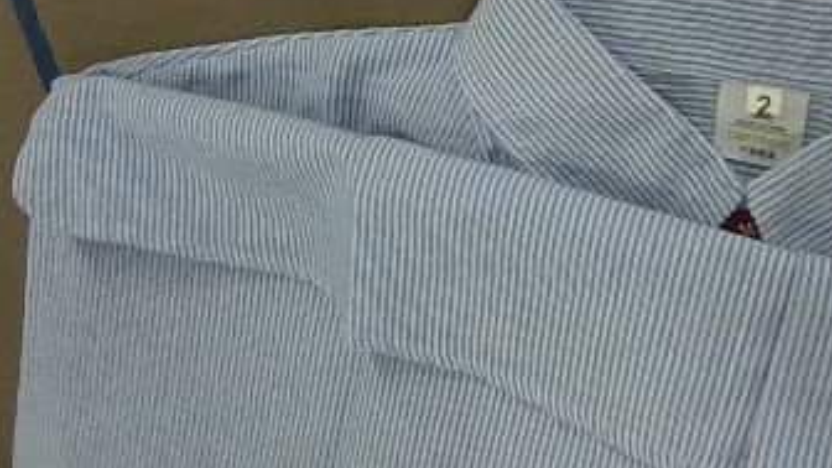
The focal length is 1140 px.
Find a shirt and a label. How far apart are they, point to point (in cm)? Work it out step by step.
Shirt: pixel (419, 404), depth ≈ 37.9 cm
Label: pixel (761, 117), depth ≈ 33.3 cm
Difference in the image plane ≈ 13.9 cm
Depth difference = 37.9 - 33.3 = 4.6 cm
Straight-line distance = √(difference in the image plane² + depth difference²) = √(13.9² + 4.6²) = 14.6 cm
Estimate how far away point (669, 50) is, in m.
0.338
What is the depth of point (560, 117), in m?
0.348
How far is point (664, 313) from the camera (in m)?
0.343
